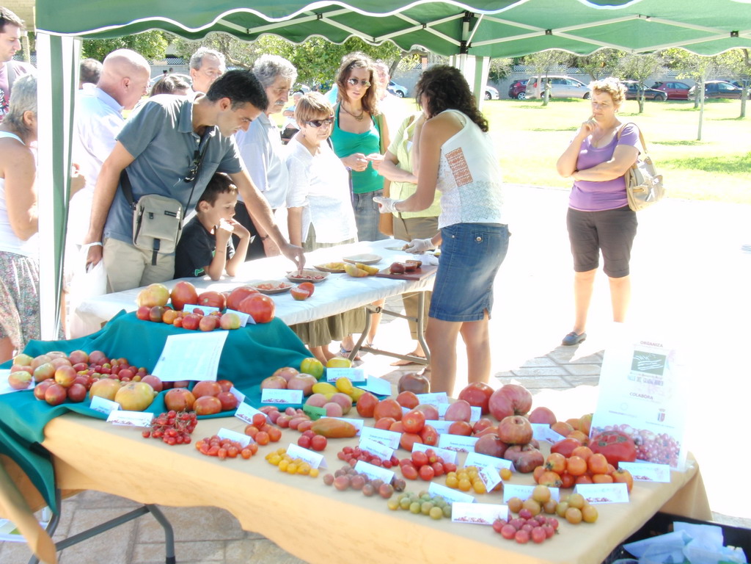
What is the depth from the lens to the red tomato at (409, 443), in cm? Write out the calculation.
Edge pixels: (399, 442), (421, 441)
Actual size across the view: about 6.4 cm
Size in pixels = sqrt((421 - 399)^2 + (442 - 441)^2) = 22 px
Focal length: about 700 px
Distance from the camera = focal length * actual size / size in pixels = 700 * 6.4 / 22 = 203.6 cm
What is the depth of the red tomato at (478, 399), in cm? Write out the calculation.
Edge pixels: (459, 393), (489, 411)
Actual size across the view: about 11.5 cm
Size in pixels = sqrt((489 - 459)^2 + (411 - 393)^2) = 35 px
Distance from the camera = focal length * actual size / size in pixels = 700 * 11.5 / 35 = 230.0 cm
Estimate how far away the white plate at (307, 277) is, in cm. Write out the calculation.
Edge pixels: (285, 276), (327, 277)
Actual size across the view: about 21.3 cm
Size in pixels = sqrt((327 - 285)^2 + (277 - 276)^2) = 42 px
Distance from the camera = focal length * actual size / size in pixels = 700 * 21.3 / 42 = 355.0 cm
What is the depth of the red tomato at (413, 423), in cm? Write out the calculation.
Edge pixels: (401, 421), (425, 421)
Actual size across the view: about 7.1 cm
Size in pixels = 425 - 401 = 24 px
Distance from the camera = focal length * actual size / size in pixels = 700 * 7.1 / 24 = 207.1 cm
